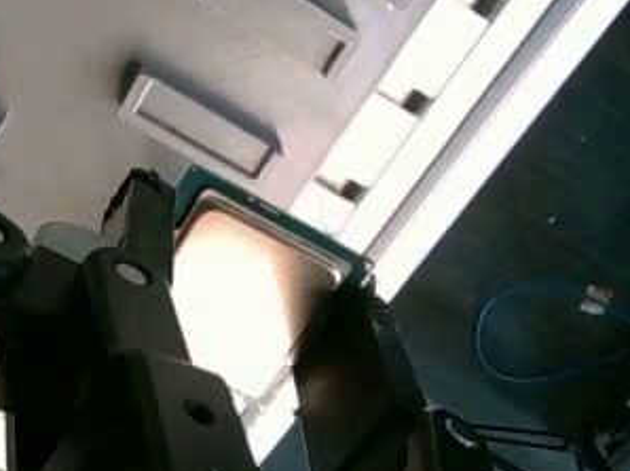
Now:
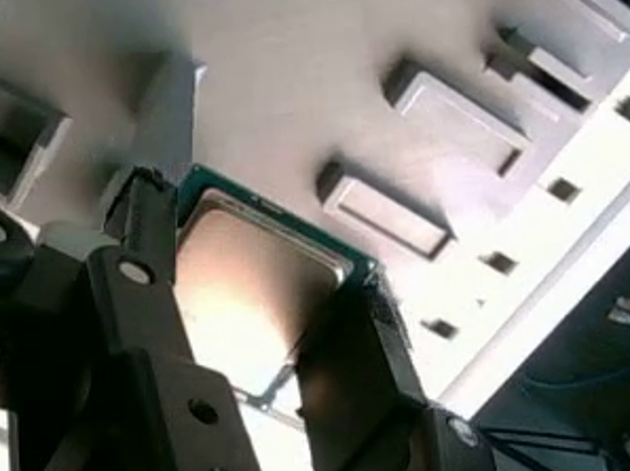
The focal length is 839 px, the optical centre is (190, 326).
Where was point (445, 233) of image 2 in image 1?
[269, 147]
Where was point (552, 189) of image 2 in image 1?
[406, 102]
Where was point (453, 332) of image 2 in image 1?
hidden
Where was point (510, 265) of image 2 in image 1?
[360, 191]
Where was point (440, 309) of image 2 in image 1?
hidden
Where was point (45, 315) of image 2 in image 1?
on the gripper
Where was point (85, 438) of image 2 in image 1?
on the gripper
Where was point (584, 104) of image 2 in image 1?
out of view
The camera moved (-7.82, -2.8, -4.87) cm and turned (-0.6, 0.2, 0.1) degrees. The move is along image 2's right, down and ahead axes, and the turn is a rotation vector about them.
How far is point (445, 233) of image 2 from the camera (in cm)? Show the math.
Match in image 1: (269, 147)
Lens distortion: small
With the camera's turn undone = (269, 147) rotated by (0.6, -0.2, -0.1) degrees = (266, 138)
Shift in x = 266 - 445 = -179 px
Pixels from centre = 266 - 190 = 76 px
Depth = (focal length * move right - pixels from centre * move ahead) / shift = (839 * (-7.82) - 76 * (-4.87)) / (-179) = (-6560.98 - (-370.12)) / (-179) = -6190.86 / (-179) = 34.6 cm
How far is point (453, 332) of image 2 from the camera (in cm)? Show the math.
Match in image 1: hidden, so can't triangulate
Depth by eye: about 39.2 cm
